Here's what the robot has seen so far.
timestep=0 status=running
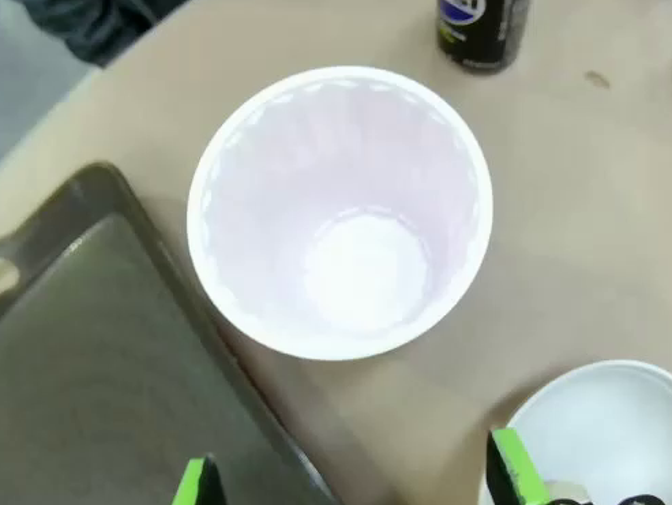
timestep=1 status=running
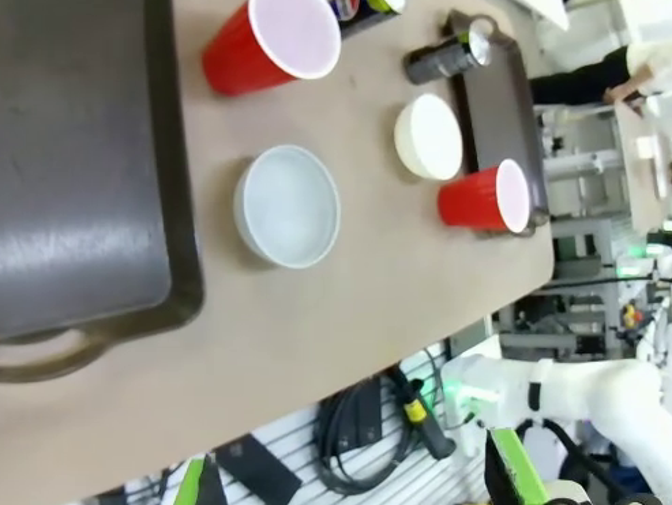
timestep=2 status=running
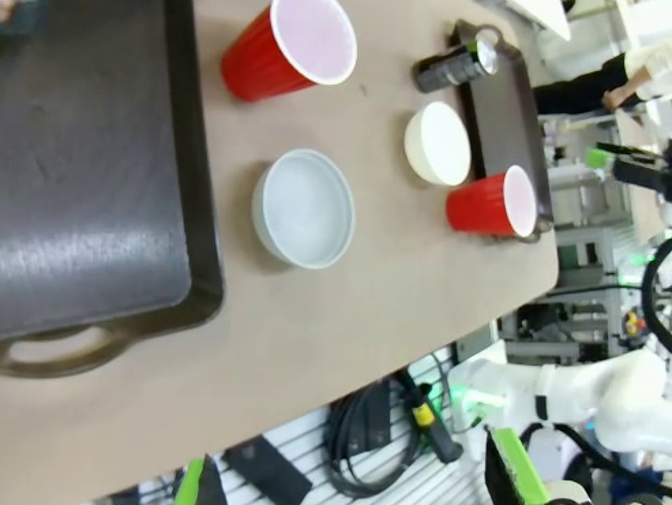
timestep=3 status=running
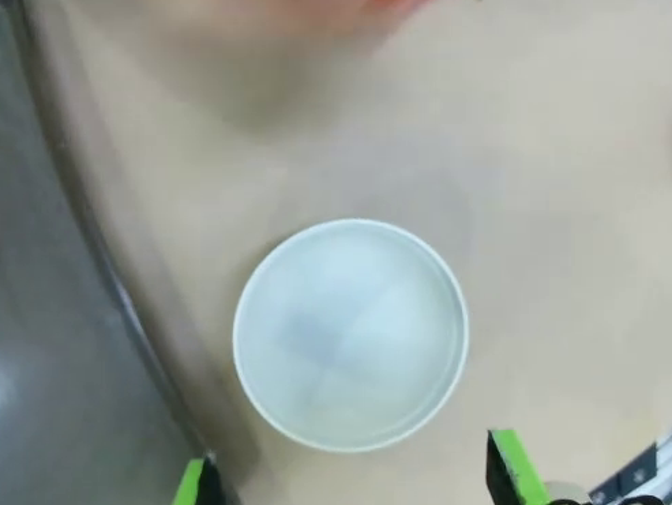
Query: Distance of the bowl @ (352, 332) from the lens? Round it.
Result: I'd estimate 0.26 meters.
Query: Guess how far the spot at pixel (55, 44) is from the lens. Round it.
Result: Maybe 0.23 meters.
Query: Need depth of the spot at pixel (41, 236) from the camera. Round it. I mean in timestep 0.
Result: It's roughly 0.26 meters from the lens.
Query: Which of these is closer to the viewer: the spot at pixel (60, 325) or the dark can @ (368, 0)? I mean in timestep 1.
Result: The spot at pixel (60, 325) is nearer the lens.
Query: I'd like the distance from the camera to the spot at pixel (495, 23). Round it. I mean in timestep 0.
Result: About 0.23 meters from the camera.
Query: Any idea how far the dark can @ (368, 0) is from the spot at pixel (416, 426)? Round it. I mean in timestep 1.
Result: My estimate is 0.79 meters.
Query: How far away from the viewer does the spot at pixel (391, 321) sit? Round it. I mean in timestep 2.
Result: Its depth is about 0.66 meters.
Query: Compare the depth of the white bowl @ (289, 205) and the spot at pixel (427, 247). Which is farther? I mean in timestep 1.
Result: The spot at pixel (427, 247) is more distant.
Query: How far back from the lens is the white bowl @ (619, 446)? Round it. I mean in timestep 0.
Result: About 0.19 meters from the camera.
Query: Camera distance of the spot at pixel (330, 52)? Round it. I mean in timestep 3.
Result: Roughly 0.26 meters.
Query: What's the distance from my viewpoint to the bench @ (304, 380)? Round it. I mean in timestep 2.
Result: Looks like 0.54 meters.
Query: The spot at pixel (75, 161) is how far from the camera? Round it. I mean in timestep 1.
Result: The spot at pixel (75, 161) sits about 0.36 meters away.
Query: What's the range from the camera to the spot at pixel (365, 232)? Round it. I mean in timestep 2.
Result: Roughly 0.63 meters from the viewpoint.
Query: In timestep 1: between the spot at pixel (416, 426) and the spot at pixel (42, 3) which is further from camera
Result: The spot at pixel (416, 426) is more distant.
